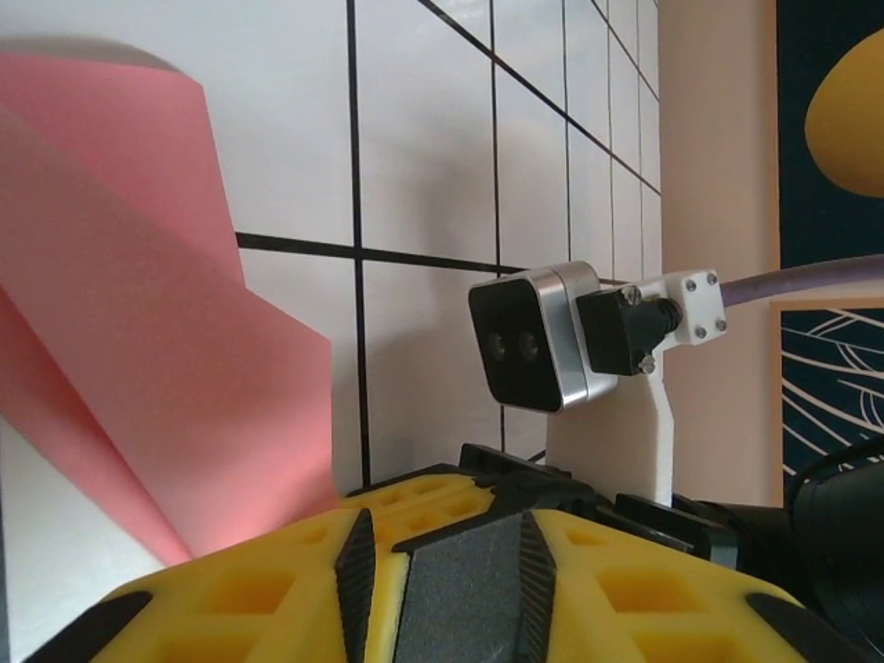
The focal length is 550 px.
To aim the arm at the paper near x=176, y=394, jog it 2.4 in to the left and 0.2 in up.
